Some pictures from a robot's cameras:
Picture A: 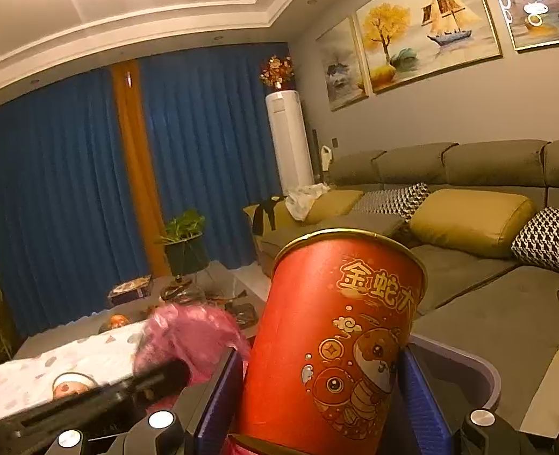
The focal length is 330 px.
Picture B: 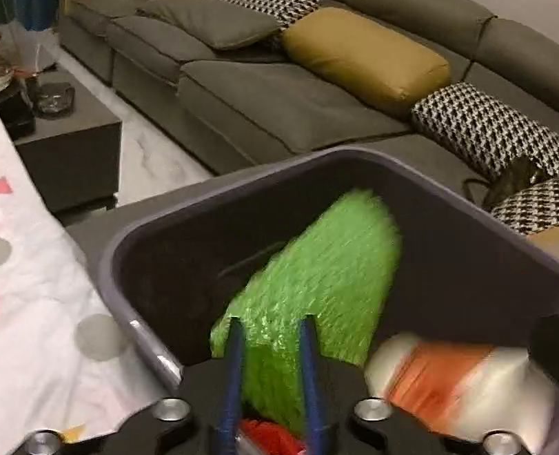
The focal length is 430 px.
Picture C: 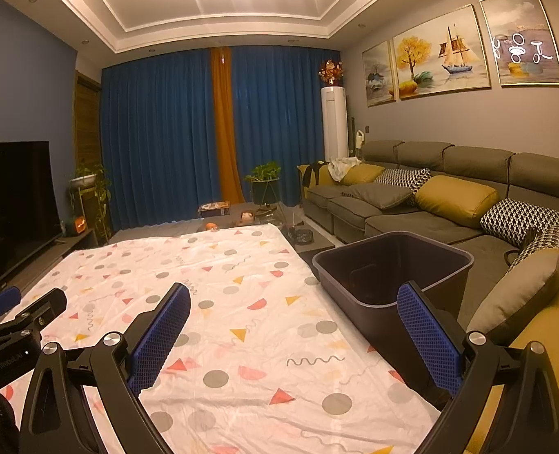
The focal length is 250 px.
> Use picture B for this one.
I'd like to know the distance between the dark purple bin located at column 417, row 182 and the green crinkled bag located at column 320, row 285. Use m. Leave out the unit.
0.18
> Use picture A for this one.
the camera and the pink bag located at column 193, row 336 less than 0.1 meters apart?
no
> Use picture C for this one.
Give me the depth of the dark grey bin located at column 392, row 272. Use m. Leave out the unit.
0.52
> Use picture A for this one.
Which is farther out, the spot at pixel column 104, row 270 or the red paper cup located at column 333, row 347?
spot at pixel column 104, row 270
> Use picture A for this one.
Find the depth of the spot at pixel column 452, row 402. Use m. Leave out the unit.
0.07
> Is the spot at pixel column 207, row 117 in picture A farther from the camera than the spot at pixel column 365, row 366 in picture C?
yes
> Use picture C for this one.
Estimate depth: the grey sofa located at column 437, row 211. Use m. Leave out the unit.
1.51
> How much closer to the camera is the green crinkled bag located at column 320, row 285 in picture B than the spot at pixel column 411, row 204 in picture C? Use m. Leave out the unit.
1.62
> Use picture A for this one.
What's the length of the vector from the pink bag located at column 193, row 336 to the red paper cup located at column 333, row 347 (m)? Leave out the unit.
0.11
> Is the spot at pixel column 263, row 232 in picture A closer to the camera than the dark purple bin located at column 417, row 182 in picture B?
no
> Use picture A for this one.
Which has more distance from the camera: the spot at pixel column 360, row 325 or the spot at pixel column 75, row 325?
spot at pixel column 75, row 325
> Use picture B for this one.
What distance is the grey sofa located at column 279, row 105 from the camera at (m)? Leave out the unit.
1.19
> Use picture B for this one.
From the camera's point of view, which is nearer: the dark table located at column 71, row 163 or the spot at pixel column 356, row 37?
dark table located at column 71, row 163
